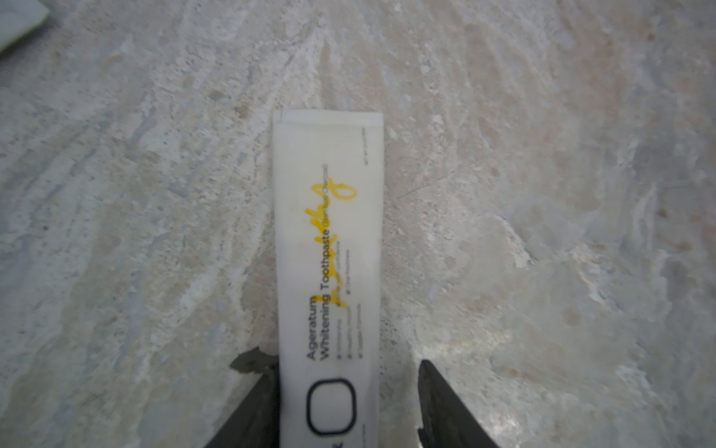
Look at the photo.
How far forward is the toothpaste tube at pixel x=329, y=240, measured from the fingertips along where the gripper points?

0.013m in the pointing direction.

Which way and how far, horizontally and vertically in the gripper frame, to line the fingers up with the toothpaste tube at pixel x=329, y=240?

Shift 0.009m to the left and 0.044m up.

